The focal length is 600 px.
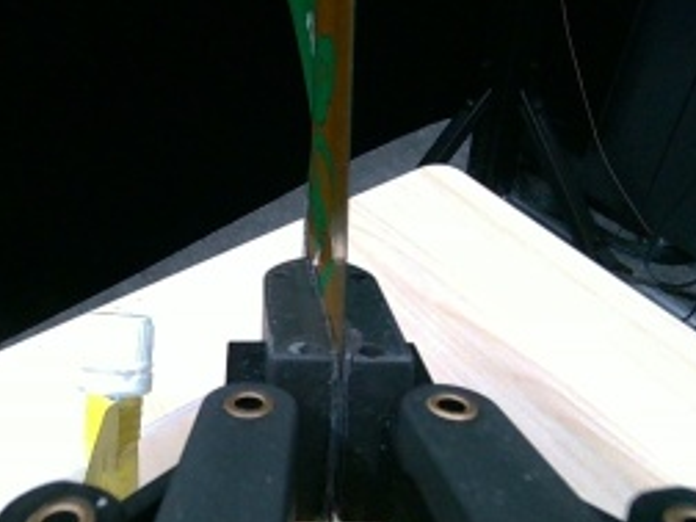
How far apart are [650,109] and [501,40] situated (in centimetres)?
31.0

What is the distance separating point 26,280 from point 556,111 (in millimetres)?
1123

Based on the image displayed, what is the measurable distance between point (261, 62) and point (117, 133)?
0.240m

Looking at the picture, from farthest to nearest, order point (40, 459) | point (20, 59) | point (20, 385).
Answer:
point (20, 59) > point (20, 385) > point (40, 459)

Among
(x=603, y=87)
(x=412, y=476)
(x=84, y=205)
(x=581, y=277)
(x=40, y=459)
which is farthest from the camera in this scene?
(x=603, y=87)

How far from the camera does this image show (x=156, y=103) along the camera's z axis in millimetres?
798

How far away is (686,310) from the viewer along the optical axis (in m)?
1.335

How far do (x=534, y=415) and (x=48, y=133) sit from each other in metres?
0.655

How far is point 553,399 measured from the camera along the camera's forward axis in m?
0.373

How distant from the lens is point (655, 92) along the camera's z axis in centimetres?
122.4

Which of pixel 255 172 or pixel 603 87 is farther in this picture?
pixel 603 87

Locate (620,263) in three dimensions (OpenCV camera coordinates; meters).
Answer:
(0.587, 0.006, 1.424)

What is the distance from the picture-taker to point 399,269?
45.3cm

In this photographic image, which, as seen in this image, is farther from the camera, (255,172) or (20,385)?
(255,172)

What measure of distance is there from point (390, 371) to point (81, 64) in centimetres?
75.2

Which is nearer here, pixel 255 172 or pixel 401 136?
pixel 255 172

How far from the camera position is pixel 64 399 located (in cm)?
36.6

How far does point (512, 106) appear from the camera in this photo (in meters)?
1.371

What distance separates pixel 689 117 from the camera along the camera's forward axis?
1.208 metres

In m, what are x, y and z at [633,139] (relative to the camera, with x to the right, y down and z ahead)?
(0.562, -0.243, 1.301)

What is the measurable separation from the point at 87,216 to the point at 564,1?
3.296ft

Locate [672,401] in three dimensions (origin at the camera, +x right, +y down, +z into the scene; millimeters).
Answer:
(182, 81, 374)

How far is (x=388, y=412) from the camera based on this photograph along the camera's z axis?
80mm
